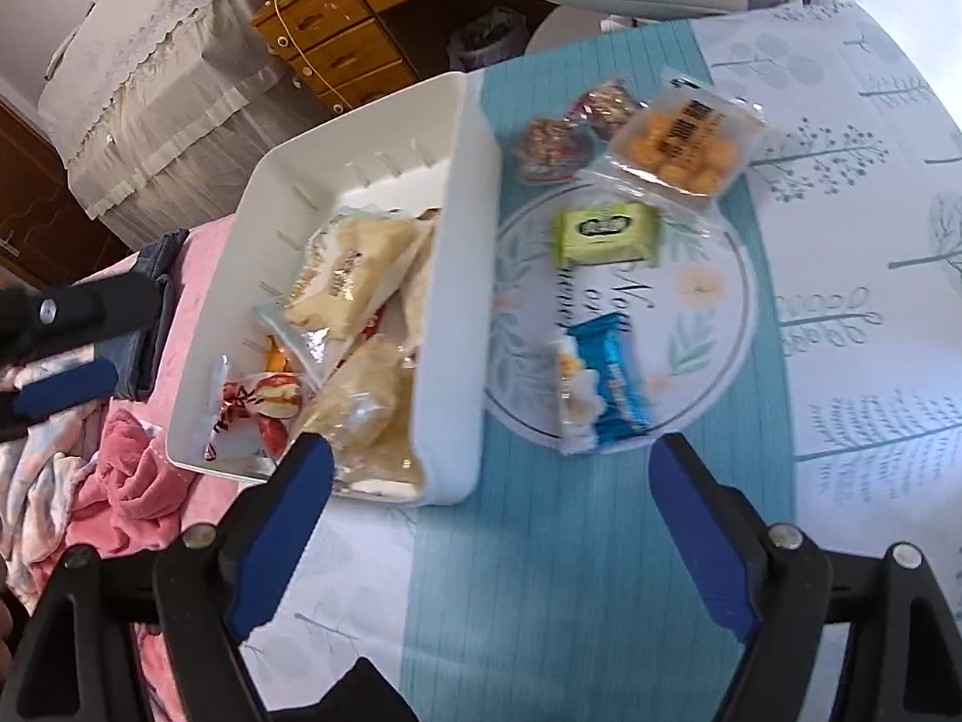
I'd like the distance from the camera to the blue packet located at x=601, y=388. Spell it out.
Answer: ten inches
What would the green packet located at x=605, y=237 measure tip to tip? Spell it out.
Answer: three inches
distance the green packet located at x=605, y=237 and the blue packet located at x=601, y=388
Spell it out.
Answer: four inches
how far is the orange snack pack located at x=682, y=140 from the white bin located at x=459, y=272 in real life
Spell it out.
Answer: seven inches
